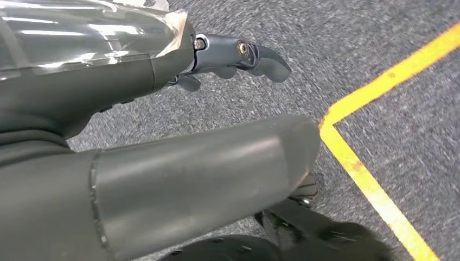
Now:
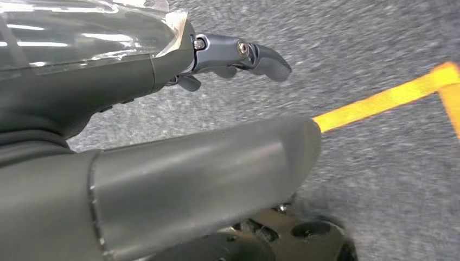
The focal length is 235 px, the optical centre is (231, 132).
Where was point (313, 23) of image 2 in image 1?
[302, 41]
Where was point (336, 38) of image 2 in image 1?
[322, 57]
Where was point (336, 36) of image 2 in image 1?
[322, 55]
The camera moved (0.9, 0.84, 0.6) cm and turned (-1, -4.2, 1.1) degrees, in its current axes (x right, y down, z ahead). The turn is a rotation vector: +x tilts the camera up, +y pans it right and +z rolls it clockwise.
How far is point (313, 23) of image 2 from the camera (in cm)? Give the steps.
In image 1: (302, 41)
Lens distortion: small
Without the rotation = (302, 41) rotated by (1, 4.2, -1.1) degrees = (320, 32)
Disparity in y = 32 − 23 = 9 px, too small to triangulate
Estimated depth ≈ 24.5 cm
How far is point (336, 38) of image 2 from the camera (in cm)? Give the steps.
In image 1: (322, 57)
Lens distortion: small
Without the rotation = (322, 57) rotated by (1, 4.2, -1.1) degrees = (341, 48)
Disparity in y = 48 − 38 = 10 px
Pixels from centre = 48 − 132 = -84 px
Depth = (focal length × move down − pixels from centre × move ahead) ÷ disparity = (235 × 0.84 − (-84) × 0.6) ÷ 10 = (197.4 − (-50.4)) ÷ 10 = 247.8 ÷ 10 = 24.8 cm
